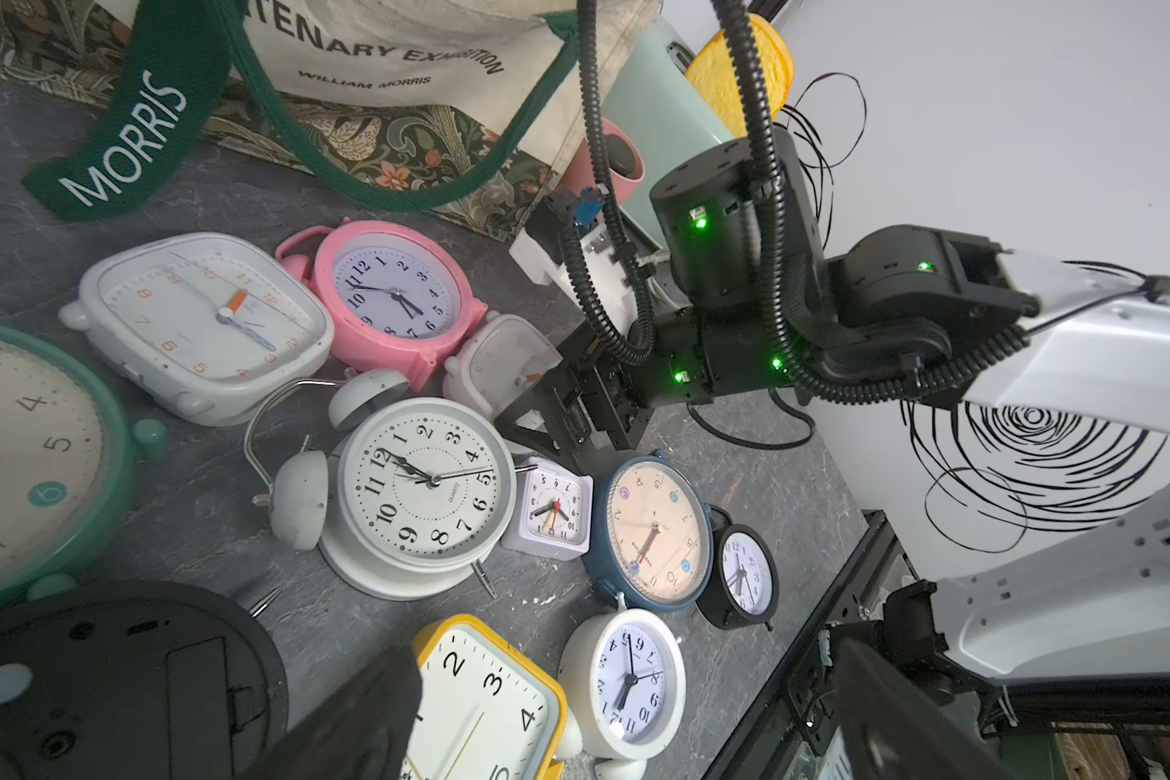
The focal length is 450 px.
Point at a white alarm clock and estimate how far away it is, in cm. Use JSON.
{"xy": [191, 311], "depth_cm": 24.4}
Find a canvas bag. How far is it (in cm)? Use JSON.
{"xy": [258, 31], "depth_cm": 23.2}
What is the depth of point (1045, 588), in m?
0.33
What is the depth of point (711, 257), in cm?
21.7
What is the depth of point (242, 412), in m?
0.25
